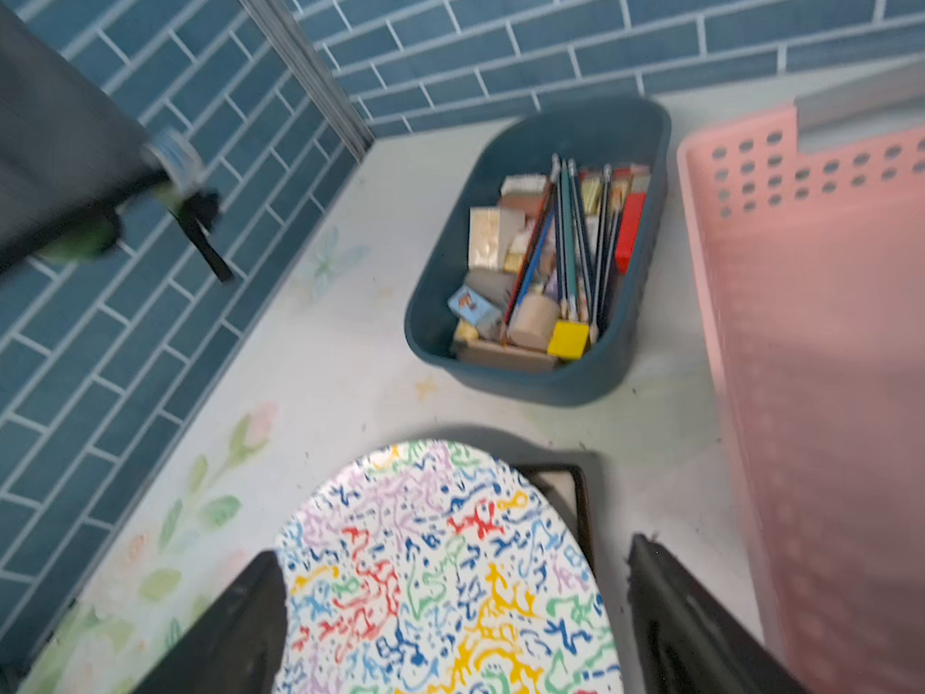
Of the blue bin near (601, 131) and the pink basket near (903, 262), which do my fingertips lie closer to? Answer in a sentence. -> Of the pink basket and the blue bin, the fingertips are closer to the pink basket.
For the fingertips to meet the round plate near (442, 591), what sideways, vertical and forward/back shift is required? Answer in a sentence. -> The move that takes the tool tip to the round plate, in its own frame, is 0 cm to the left, 19 cm down and 12 cm forward.
